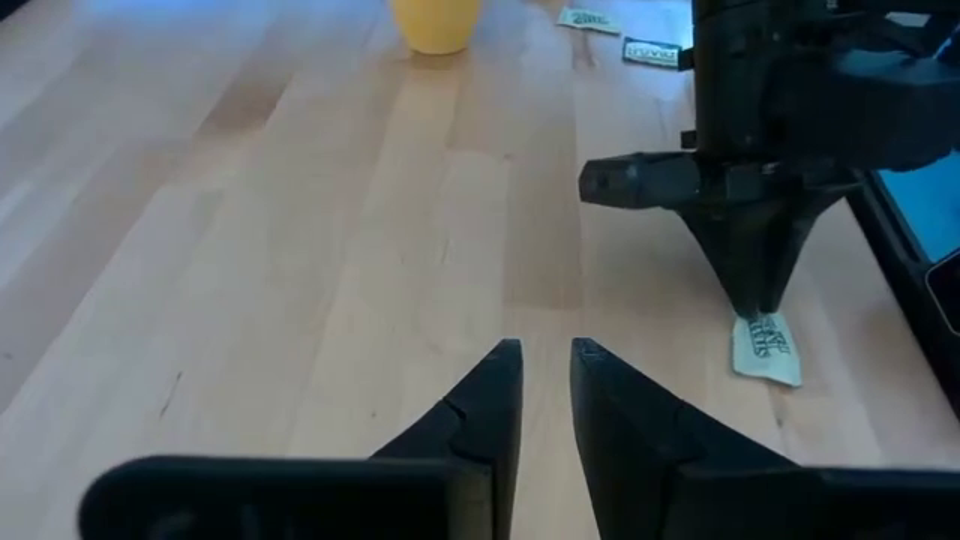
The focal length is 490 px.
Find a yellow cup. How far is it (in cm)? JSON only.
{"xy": [435, 21], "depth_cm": 40.1}
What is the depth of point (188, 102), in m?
0.384
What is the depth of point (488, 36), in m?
0.455
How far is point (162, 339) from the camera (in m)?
0.259
